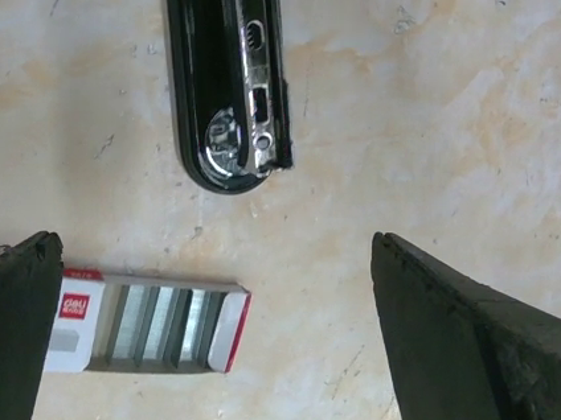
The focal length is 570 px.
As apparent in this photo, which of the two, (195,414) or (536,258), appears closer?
(195,414)

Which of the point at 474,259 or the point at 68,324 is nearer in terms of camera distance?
the point at 68,324

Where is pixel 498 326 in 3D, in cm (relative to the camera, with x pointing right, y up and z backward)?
(3.3, -1.8, -9.2)

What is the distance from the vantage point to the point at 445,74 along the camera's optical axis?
0.898 feet

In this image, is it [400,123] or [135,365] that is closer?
[135,365]

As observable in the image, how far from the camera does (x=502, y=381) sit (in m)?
0.087

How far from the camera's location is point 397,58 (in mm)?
258

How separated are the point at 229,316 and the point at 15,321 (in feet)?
0.463

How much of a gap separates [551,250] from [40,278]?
1.002 ft

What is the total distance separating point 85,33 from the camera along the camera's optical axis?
0.192 meters

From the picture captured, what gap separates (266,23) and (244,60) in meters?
0.016

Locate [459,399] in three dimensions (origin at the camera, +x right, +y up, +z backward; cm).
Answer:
(3.0, -3.2, -10.2)

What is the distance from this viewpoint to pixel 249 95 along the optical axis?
0.193m

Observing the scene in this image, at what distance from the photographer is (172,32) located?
8.03 inches

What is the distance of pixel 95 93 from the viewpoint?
0.655 ft

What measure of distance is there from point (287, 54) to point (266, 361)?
0.463ft

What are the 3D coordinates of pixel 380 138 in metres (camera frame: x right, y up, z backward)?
(0.045, 0.033, -0.267)

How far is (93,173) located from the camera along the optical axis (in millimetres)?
208

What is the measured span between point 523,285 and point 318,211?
153 mm

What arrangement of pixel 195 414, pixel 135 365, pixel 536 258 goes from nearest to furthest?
pixel 135 365
pixel 195 414
pixel 536 258

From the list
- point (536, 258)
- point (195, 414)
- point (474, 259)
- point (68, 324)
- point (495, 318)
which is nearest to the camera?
point (495, 318)

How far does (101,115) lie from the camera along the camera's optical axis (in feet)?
0.667

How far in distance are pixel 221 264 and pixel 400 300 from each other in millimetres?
126
